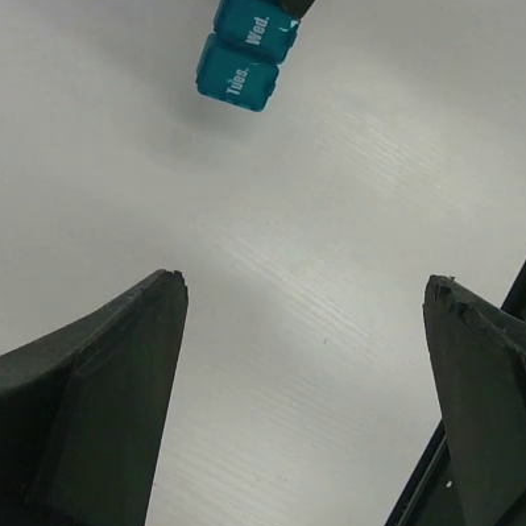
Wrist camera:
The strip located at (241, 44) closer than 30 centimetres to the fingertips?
yes

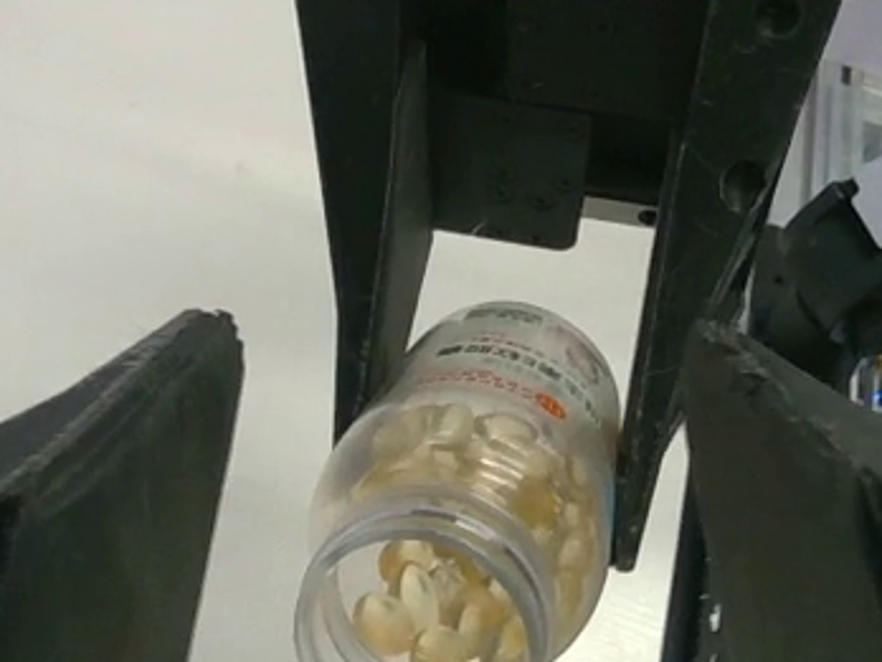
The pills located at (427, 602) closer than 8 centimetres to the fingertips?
yes

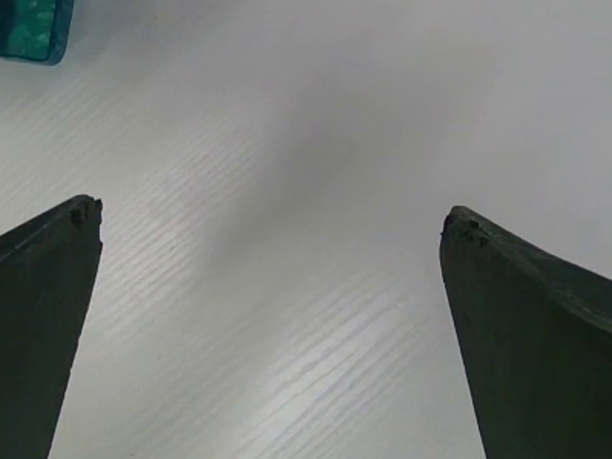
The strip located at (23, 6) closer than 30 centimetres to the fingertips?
yes

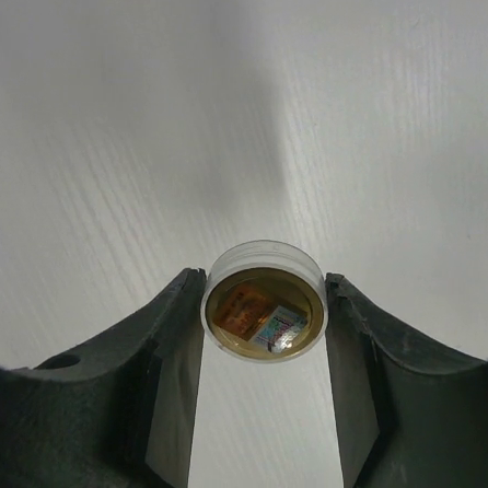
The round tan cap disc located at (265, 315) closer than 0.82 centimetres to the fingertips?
no

